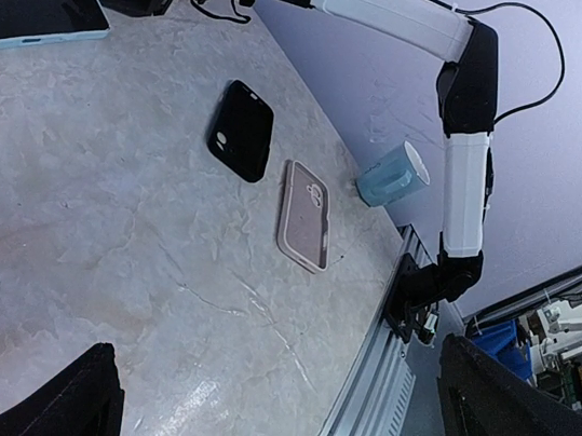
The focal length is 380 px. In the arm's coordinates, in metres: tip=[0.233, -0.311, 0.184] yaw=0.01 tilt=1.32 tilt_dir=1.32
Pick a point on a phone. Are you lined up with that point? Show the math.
Phone: at (15, 15)
Spot straight below the gripper: (72, 400)
Gap right in the picture ≈ -0.169 m
Gap up in the picture ≈ 0.261 m
Picture right, in the arm's axes = (cos(yaw), sin(yaw)) = (cos(0.01), sin(0.01)) = (1.000, 0.010)
Picture up, in the arm's axes = (-sin(yaw), cos(yaw)) = (-0.010, 1.000)
Move = gap right × picture right + gap up × picture up = -0.169 × (1.000, 0.010) + 0.261 × (-0.010, 1.000) = (-0.172, 0.259) m
New position = tip + move = (0.233, -0.311) + (-0.172, 0.259) = (0.061, -0.052) m
Distance to move = √((-0.172)² + 0.259²) = 0.311 m
Lined up (within 0.02 m)? 0.311 ≥ 0.02, so no
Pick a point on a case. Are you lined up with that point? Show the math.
Case: at (302, 225)
Spot straight below the gripper: (72, 400)
Gap right in the picture ≈ 0.219 m
Gap up in the picture ≈ 0.248 m
Picture right, in the arm's axes = (cos(yaw), sin(yaw)) = (cos(0.01), sin(0.01)) = (1.000, 0.010)
Picture up, in the arm's axes = (-sin(yaw), cos(yaw)) = (-0.010, 1.000)
Move = gap right × picture right + gap up × picture up = 0.219 × (1.000, 0.010) + 0.248 × (-0.010, 1.000) = (0.217, 0.250) m
New position = tip + move = (0.233, -0.311) + (0.217, 0.250) = (0.450, -0.061) m
Distance to move = √(0.217² + 0.250²) = 0.331 m
Lined up (within 0.02 m)? 0.331 ≥ 0.02, so no
